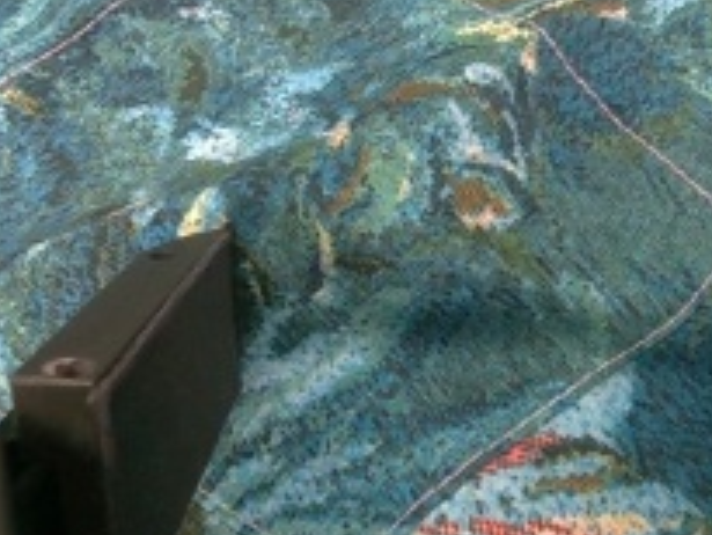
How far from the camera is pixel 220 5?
12.8 centimetres

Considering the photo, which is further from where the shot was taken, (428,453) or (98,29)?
(98,29)

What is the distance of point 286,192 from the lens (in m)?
0.100

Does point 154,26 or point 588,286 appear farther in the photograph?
point 154,26

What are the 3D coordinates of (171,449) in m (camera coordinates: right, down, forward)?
(-0.018, 0.018, 0.078)

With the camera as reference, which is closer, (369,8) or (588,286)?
(588,286)

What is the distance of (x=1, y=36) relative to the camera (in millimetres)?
126

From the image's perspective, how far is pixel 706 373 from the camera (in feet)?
0.291

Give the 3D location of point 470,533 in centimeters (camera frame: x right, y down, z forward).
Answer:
(1.3, 3.0, 8.6)

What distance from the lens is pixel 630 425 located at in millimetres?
88

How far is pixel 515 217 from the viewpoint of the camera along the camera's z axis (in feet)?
0.314

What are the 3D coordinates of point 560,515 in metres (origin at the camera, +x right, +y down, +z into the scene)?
(0.023, 0.028, 0.085)

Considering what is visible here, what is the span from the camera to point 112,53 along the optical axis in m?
0.123

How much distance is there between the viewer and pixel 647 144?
100 millimetres

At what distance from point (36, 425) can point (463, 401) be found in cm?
4.6

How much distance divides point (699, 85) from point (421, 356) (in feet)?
0.189

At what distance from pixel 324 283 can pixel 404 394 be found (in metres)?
0.017

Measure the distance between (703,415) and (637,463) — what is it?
0.033 feet

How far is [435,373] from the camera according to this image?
0.092 meters
